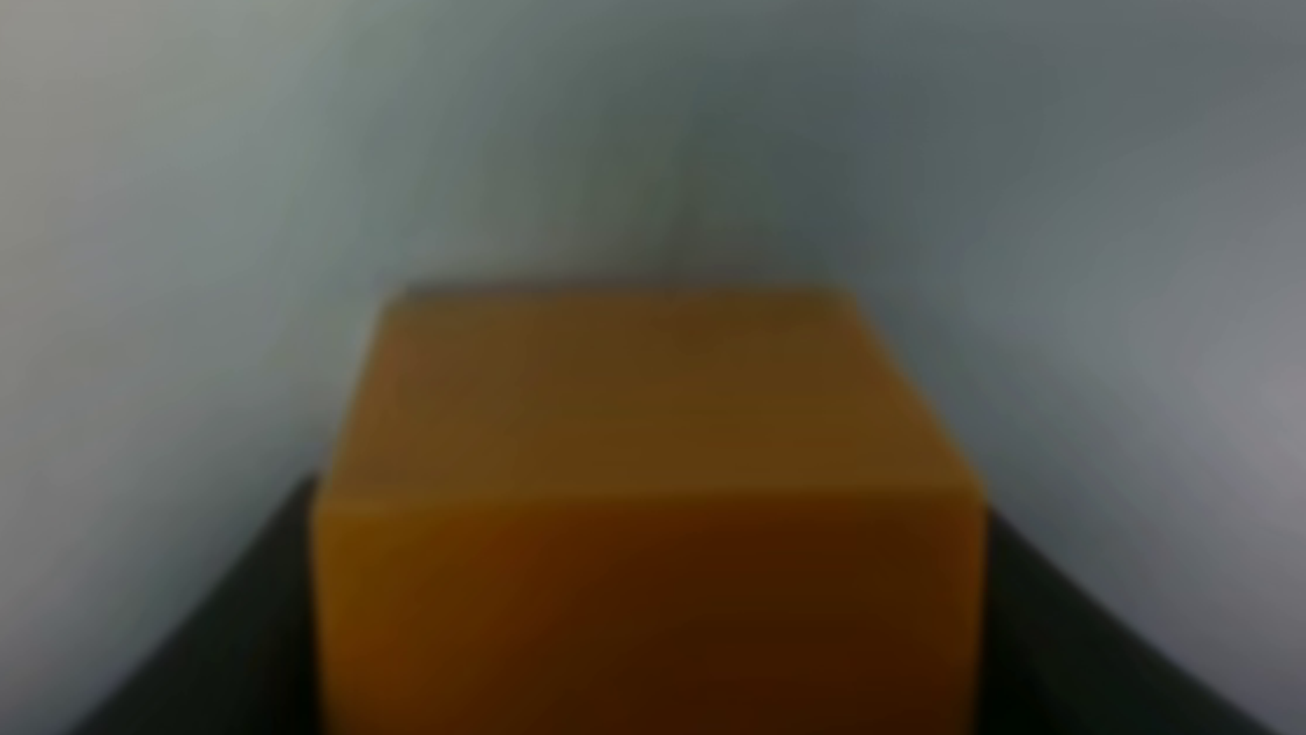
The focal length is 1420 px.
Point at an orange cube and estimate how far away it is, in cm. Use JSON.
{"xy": [616, 518], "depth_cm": 9.6}
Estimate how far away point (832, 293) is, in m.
0.133
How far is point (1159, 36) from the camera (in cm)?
13.3
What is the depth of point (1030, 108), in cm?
13.4
